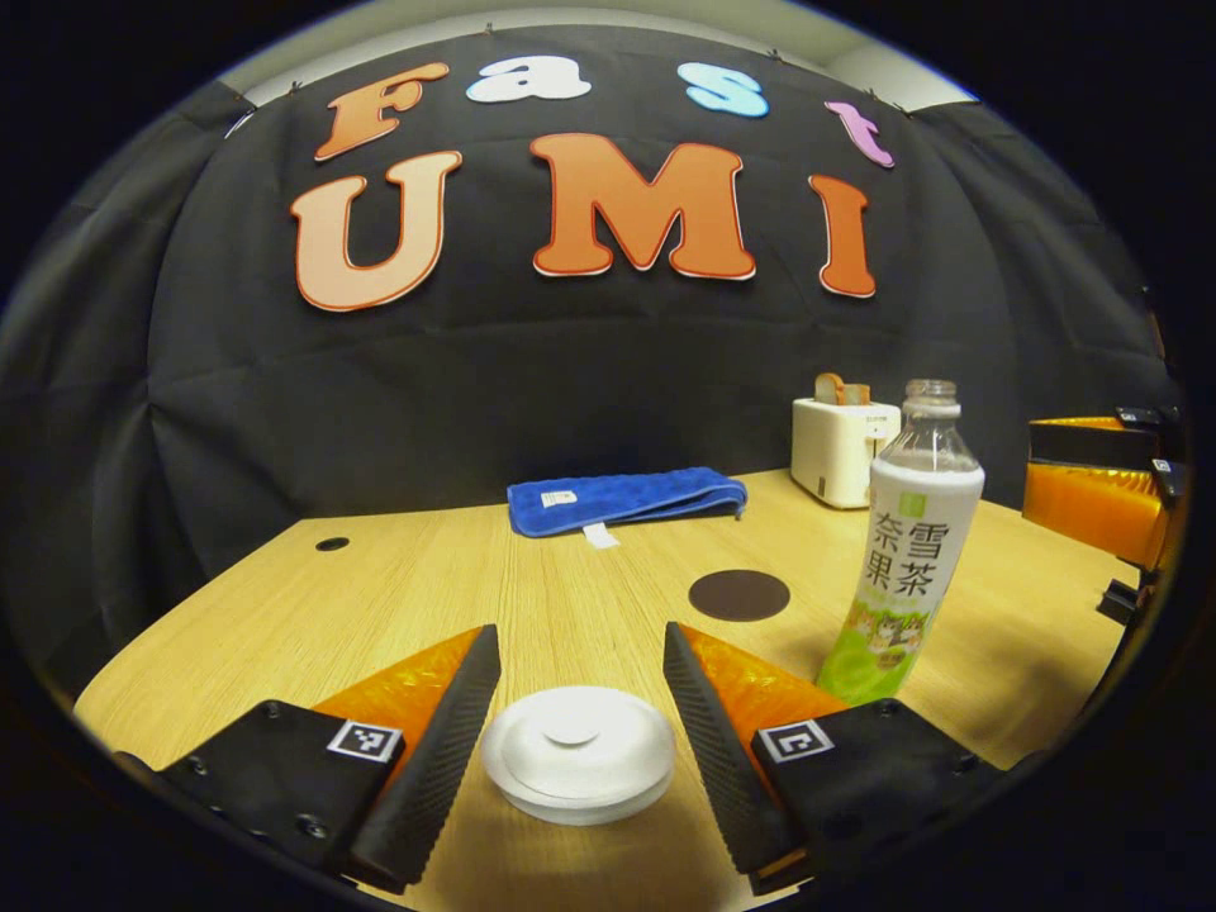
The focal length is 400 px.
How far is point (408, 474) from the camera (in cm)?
64.1
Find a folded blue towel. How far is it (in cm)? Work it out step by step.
Position in the image: (626, 498)
Endpoints: (510, 512), (745, 488)
Apparent size = √((745 - 510)² + (512 - 488)²) = 236 px
True size ≈ 34.7 cm
Distance = focal length · true size / apparent size = 400 · 34.7 / 236 = 58.8 cm
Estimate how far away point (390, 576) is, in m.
0.438
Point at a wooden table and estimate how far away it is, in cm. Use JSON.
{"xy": [400, 595], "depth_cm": 39.2}
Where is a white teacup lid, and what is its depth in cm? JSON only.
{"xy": [578, 754], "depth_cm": 12.4}
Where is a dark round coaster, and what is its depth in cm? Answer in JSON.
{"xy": [739, 594], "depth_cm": 33.9}
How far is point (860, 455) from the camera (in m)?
0.451
